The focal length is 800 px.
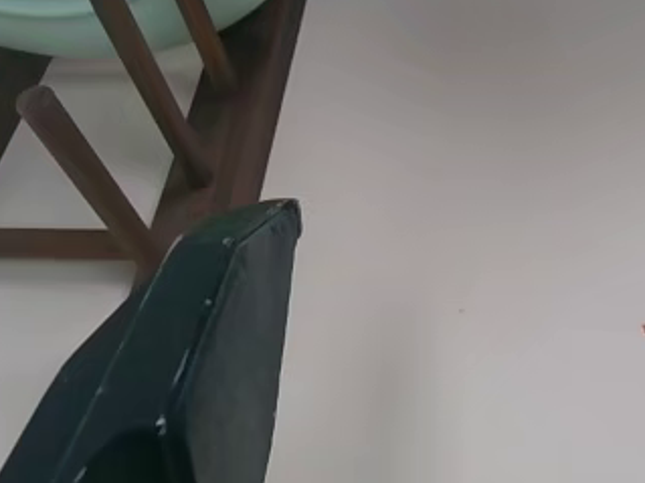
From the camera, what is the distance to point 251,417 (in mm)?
79

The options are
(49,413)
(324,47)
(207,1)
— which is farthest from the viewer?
(324,47)

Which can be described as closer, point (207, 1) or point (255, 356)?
point (255, 356)

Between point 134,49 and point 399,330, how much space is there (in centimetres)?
10.2

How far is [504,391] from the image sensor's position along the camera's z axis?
0.208 metres

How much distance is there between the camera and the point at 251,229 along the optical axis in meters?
0.086

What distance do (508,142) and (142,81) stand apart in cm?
11.3

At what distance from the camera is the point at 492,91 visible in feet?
0.863

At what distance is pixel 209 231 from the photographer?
86mm

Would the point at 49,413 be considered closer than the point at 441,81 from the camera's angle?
Yes

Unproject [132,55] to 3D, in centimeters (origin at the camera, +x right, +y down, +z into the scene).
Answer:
(-4.8, -4.7, 20.6)

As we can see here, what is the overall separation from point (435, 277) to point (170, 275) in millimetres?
161

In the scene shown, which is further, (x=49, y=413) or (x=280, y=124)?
(x=280, y=124)

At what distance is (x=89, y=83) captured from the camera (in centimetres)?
30.5

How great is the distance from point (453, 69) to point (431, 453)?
134 millimetres

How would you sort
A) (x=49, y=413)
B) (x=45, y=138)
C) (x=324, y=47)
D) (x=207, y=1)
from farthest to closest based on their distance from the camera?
(x=324, y=47)
(x=207, y=1)
(x=45, y=138)
(x=49, y=413)

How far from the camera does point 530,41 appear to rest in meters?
0.272

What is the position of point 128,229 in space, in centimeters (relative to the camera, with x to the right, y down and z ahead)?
(-4.8, -0.3, 20.8)

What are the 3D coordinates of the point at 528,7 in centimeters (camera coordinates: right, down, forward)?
(7.6, -8.7, 28.2)

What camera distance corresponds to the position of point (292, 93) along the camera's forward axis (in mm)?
282

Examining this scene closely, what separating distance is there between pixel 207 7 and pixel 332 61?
5.7cm

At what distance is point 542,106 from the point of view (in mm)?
256

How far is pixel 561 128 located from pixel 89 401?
0.211 meters
